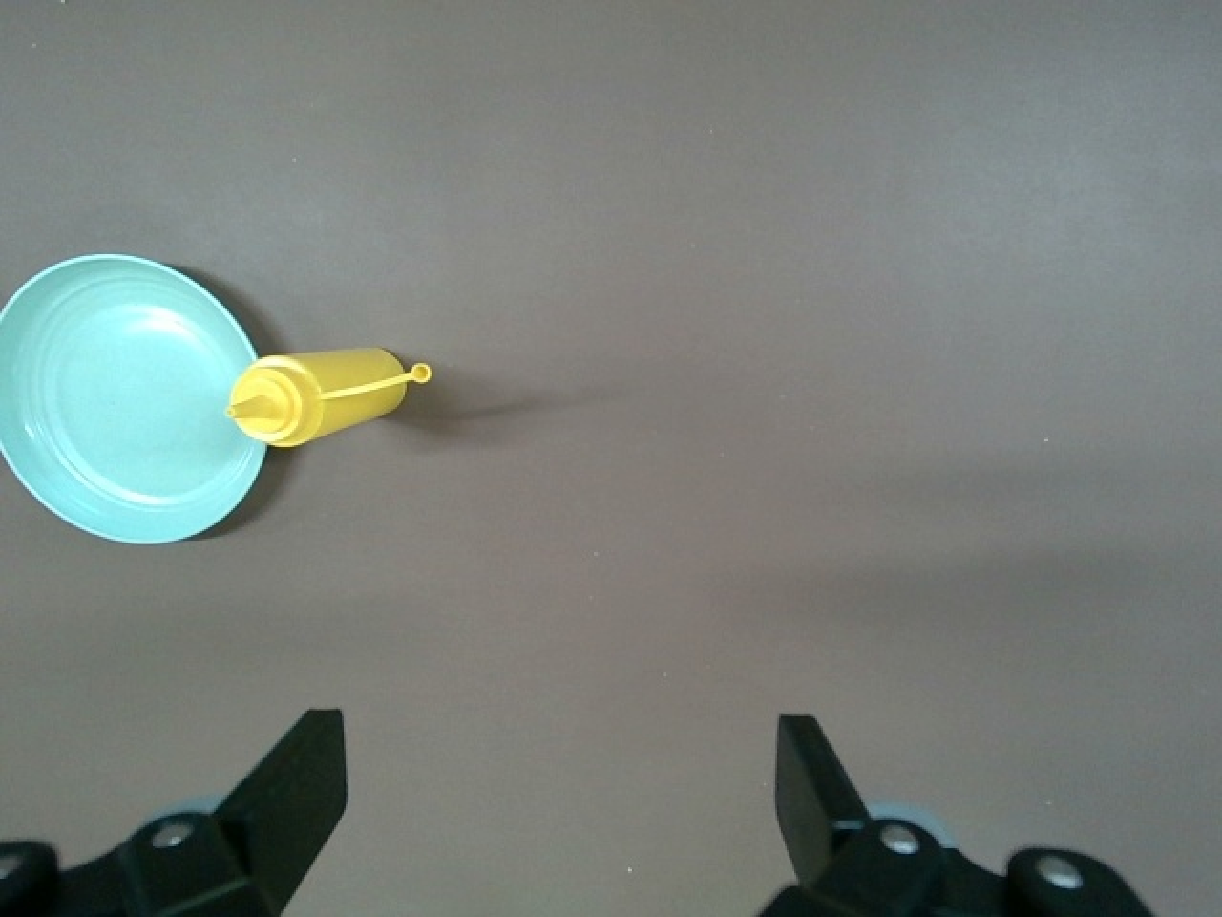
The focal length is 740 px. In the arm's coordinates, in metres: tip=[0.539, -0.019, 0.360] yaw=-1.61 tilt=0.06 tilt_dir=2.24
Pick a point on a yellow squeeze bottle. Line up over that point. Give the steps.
Yellow squeeze bottle: pixel (291, 400)
Where the gripper would land: (620, 466)
Offset right in the picture ≈ -0.162 m
Offset up in the picture ≈ 0.059 m
Picture right, in the arm's axes = (cos(yaw), sin(yaw)) = (cos(-1.61), sin(-1.61)) = (-0.039, -0.999)
Picture up, in the arm's axes = (-sin(yaw), cos(yaw)) = (0.999, -0.039)
Move = offset right · picture right + offset up · picture up = -0.162 · (-0.039, -0.999) + 0.059 · (0.999, -0.039) = (0.065, 0.160) m
Goal = tip + move = (0.539, -0.019) + (0.065, 0.160) = (0.604, 0.141) m
Distance to move = √(0.065² + 0.160²) = 0.173 m
Already lined up (within 0.02 m)? 0.173 ≥ 0.02, so no
